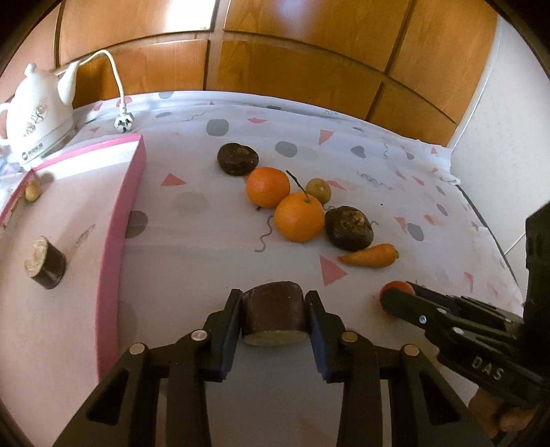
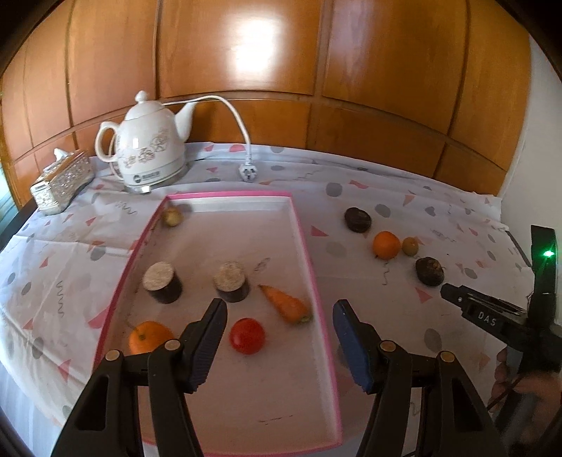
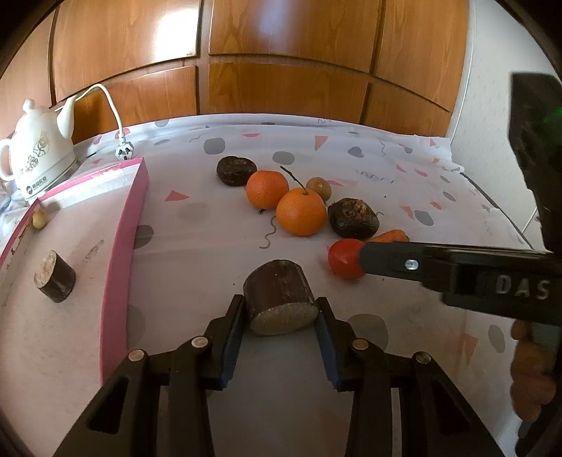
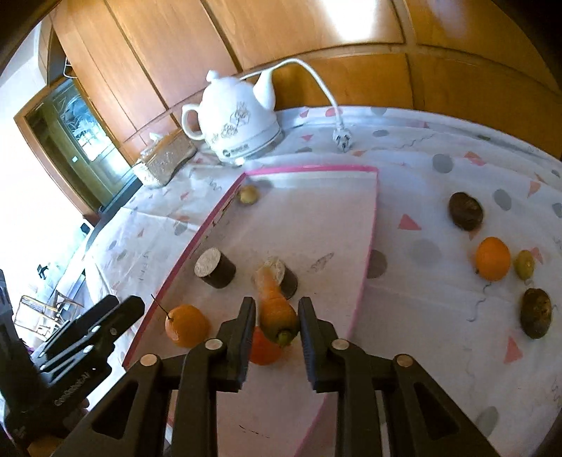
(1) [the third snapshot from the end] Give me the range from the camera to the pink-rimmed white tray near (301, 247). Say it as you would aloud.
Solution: two hundred twenty-seven millimetres
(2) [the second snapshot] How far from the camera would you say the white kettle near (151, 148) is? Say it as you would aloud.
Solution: three hundred five millimetres
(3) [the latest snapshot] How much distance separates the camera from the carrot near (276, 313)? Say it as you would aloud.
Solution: one hundred four millimetres
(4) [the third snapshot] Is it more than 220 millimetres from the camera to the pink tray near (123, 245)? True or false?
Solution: false
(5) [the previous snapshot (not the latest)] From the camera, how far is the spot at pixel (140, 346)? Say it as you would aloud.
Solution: ninety-three millimetres
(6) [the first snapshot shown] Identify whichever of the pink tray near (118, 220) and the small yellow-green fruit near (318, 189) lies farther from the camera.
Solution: the small yellow-green fruit
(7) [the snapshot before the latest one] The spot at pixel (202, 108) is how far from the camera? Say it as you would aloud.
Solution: three hundred fifty-nine millimetres
